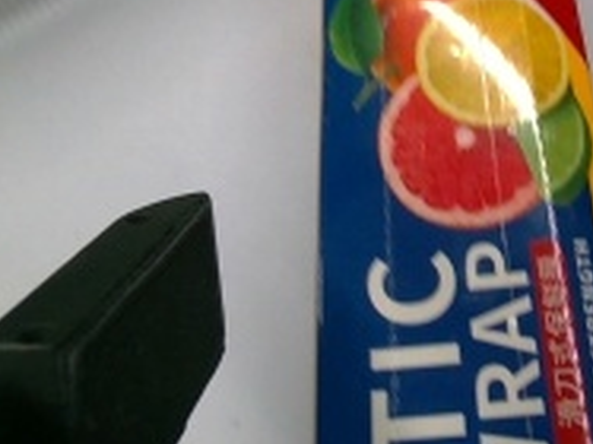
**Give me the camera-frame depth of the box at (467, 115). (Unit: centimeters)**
12.1 centimeters.

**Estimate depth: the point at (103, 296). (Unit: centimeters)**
7.4 centimeters.

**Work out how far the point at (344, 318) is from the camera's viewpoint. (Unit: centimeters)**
11.2 centimeters.

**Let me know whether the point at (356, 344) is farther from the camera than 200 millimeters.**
No.

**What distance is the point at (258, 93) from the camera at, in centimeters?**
20.0 centimeters.

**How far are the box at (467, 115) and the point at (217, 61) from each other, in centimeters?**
10.5 centimeters.

